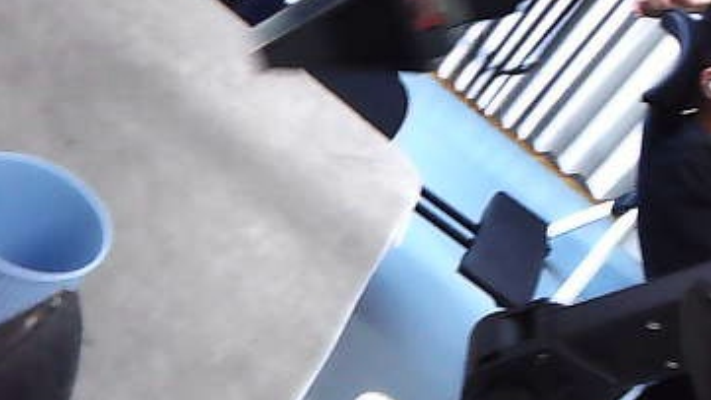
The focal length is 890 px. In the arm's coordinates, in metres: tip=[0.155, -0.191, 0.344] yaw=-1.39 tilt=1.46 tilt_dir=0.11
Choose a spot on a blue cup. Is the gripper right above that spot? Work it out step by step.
Blue cup: at (20, 231)
Where the gripper would land: below the image
Offset right in the image: about -0.063 m
Offset up in the image: about 0.304 m
Image right, in the arm's axes = (cos(yaw), sin(yaw)) = (cos(-1.39), sin(-1.39)) = (0.180, -0.984)
Image up, in the arm's axes = (-sin(yaw), cos(yaw)) = (0.984, 0.180)
Move = offset right * image right + offset up * image up = -0.063 * (0.180, -0.984) + 0.304 * (0.984, 0.180) = (0.288, 0.117) m
Target = tip + move = (0.155, -0.191) + (0.288, 0.117) = (0.443, -0.074) m
Length of the move = sqrt(0.288^2 + 0.117^2) = 0.311 m
Lined up (within 0.02 m)? 0.311 >= 0.02, so no
